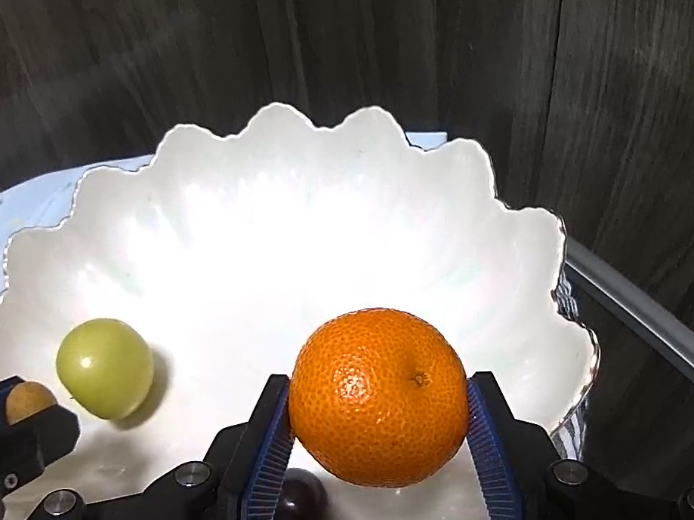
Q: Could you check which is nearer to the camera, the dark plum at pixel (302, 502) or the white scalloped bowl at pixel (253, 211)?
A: the dark plum
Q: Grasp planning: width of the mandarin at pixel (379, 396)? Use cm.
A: ~4.2 cm
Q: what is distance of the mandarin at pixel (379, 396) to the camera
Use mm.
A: ~98 mm
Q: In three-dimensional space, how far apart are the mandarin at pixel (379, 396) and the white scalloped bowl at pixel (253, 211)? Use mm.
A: ~198 mm
